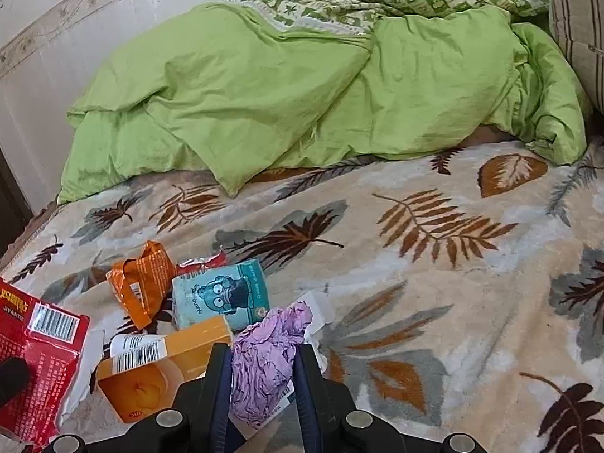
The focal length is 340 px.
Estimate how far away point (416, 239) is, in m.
0.32
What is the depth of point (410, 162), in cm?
45.7
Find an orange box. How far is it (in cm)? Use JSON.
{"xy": [165, 369], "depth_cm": 21.9}
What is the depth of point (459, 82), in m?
0.41
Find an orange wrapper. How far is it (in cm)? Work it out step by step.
Pixel: (143, 288)
Edge pixels: (119, 303), (175, 265)
Span in the image = sqrt((175 - 119)**2 + (303 - 265)**2) = 68 px
Real span ~ 6.4 cm
Distance = focal length * real span / span in the image = 340 * 6.4 / 68 = 32.0 cm
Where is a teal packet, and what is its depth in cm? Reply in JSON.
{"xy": [221, 296], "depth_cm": 26.7}
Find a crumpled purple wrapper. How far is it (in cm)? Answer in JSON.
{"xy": [265, 369], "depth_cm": 11.5}
